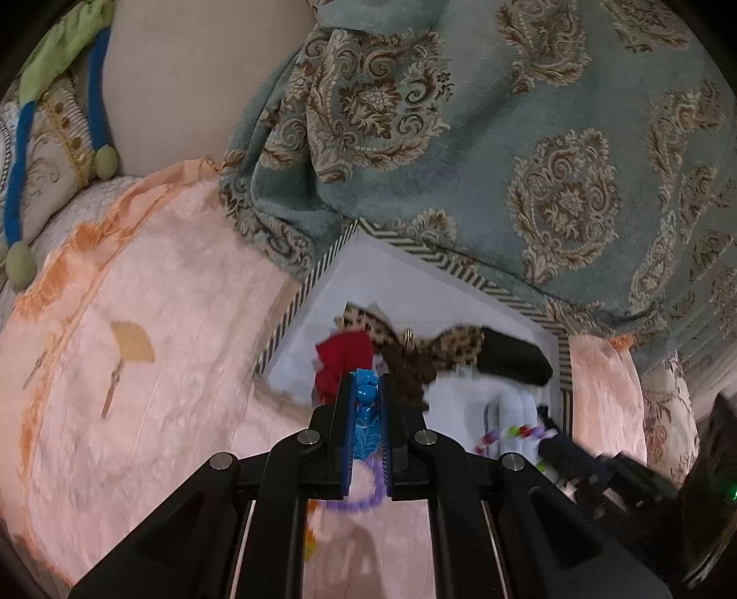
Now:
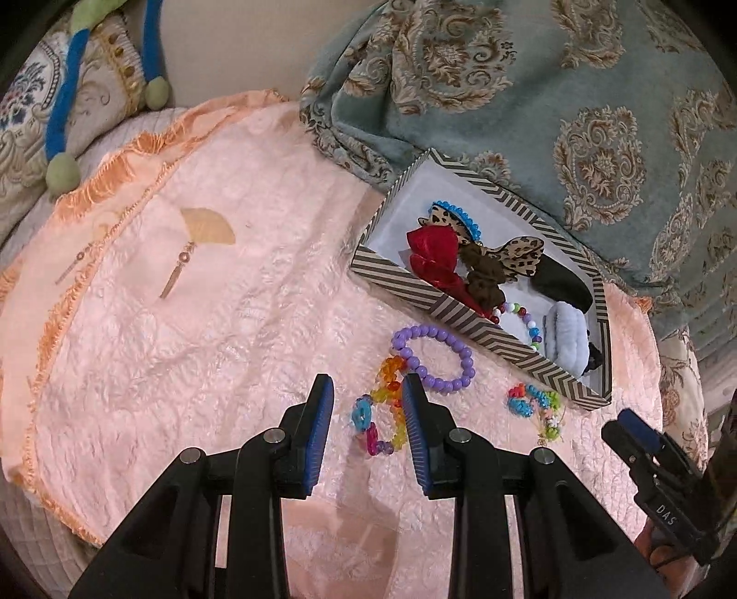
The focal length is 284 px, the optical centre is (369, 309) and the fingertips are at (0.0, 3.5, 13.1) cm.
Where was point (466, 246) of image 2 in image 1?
[388, 347]
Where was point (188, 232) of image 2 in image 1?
[118, 348]
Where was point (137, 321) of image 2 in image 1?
[87, 437]
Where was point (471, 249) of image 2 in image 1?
[393, 350]
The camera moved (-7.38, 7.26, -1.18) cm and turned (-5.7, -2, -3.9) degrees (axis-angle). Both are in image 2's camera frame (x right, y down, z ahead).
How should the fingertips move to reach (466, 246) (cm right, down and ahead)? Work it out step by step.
Match in image 1: (388, 347)
Lens distortion: small
Without the rotation = (388, 347) rotated by (5.7, 2, 3.9) degrees = (396, 320)
Shift in y = 320 − 246 = 74 px
Pixels from centre = 320 − 309 = 11 px
Depth = (focal length × move down − pixels from centre × move ahead) ÷ shift = (284 × 7.26 − 11 × (-1.18)) ÷ 74 = (2061.84 − (-12.98)) ÷ 74 = 2074.82 ÷ 74 = 28.0 cm
Right of the camera ≈ 10.2 cm
Down from the camera ≈ -6.6 cm
From the fingertips = (right, down, depth) − fingertips = (10.2, -6.6, 28.0) − (0.0, 3.5, 13.1) = (10.2, -10.1, 14.9) cm
Between the fingers? no
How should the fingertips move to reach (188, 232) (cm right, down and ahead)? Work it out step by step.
Match in image 1: (118, 348)
Lens distortion: too large to triangulate
Estimated depth ≈ 21.5 cm
Right of the camera ≈ -16.5 cm
Down from the camera ≈ -7.0 cm
From the fingertips = (right, down, depth) − fingertips = (-16.5, -7.0, 21.5) − (0.0, 3.5, 13.1) = (-16.5, -10.5, 8.4) cm
Between the fingers? no
